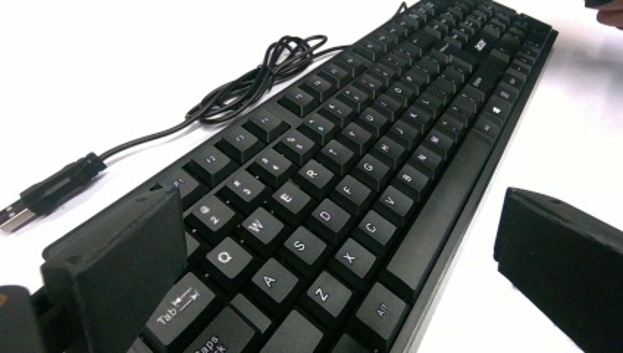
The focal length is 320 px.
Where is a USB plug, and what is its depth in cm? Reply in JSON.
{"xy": [46, 194], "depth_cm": 14.1}
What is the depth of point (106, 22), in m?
0.248
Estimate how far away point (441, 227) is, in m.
0.150
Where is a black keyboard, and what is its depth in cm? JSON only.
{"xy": [331, 189], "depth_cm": 15.8}
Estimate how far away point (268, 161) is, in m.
0.155
